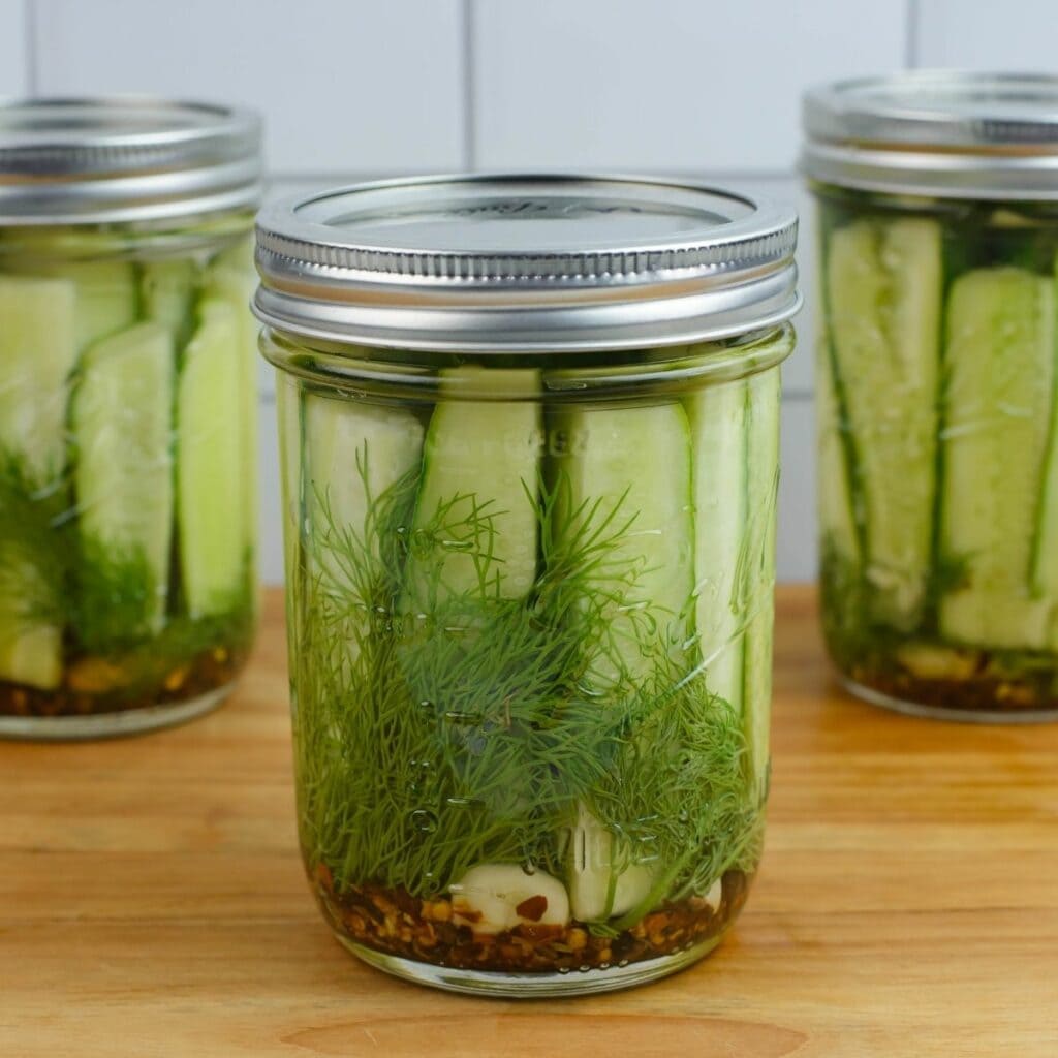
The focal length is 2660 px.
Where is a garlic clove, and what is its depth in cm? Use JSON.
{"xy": [508, 898], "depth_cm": 44.9}
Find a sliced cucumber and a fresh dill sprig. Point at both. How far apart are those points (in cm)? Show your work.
Sliced cucumber: pixel (641, 578), depth ≈ 44.3 cm
Fresh dill sprig: pixel (497, 705), depth ≈ 44.3 cm
Offset across the image ≈ 3.2 cm
Depth offset = 44.3 - 44.3 = 0.0 cm
Total distance = √(offset across the image² + depth offset²) = √(3.2² + 0.0²) = 3.2 cm
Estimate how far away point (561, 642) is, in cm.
43.9
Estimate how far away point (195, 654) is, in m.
0.59
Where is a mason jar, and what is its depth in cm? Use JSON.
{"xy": [529, 563], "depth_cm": 43.6}
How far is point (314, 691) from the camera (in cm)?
46.9
